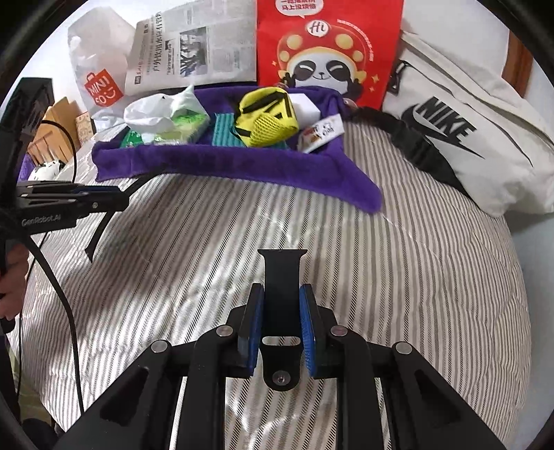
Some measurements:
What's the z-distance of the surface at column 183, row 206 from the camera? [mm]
Seen from the camera, the surface at column 183, row 206 lies at a depth of 204 mm.
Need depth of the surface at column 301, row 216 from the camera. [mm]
The depth of the surface at column 301, row 216 is 194 mm.
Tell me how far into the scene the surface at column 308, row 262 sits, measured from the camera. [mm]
Along the camera's viewing axis, the surface at column 308, row 262 is 168 mm out.
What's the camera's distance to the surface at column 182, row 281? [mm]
The surface at column 182, row 281 has a depth from the camera of 157 mm.
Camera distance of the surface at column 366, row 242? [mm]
The z-distance from the camera to the surface at column 366, row 242 is 178 mm.
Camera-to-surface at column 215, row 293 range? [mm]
The distance between the lens and the surface at column 215, row 293 is 152 mm.
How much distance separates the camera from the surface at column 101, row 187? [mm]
The distance from the camera to the surface at column 101, row 187 is 155 mm.
